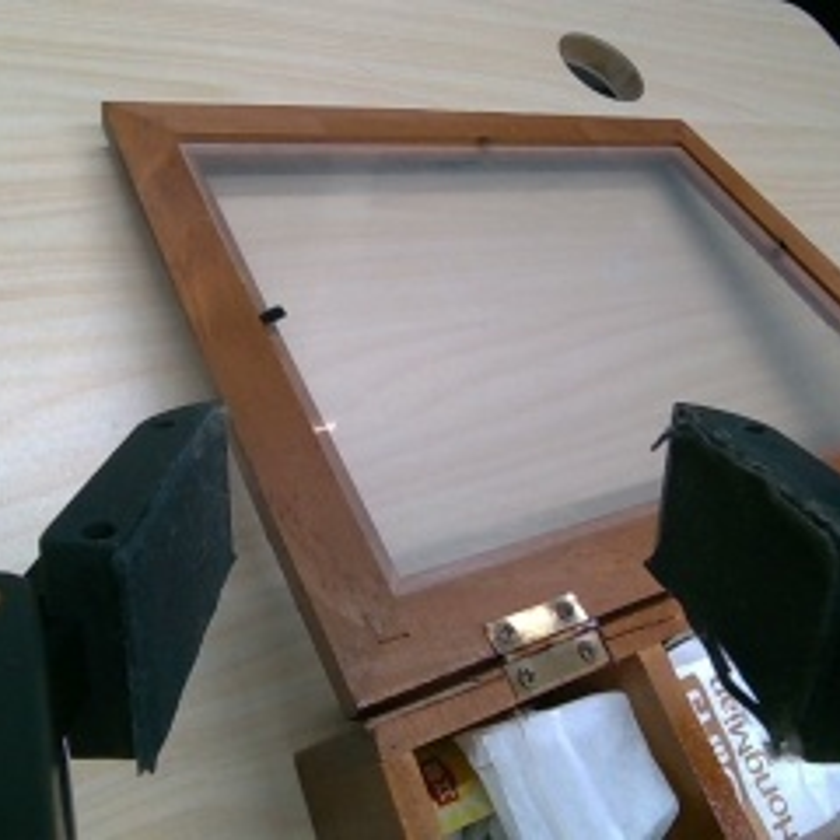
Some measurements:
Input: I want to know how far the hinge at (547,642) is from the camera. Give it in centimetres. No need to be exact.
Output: 15 cm
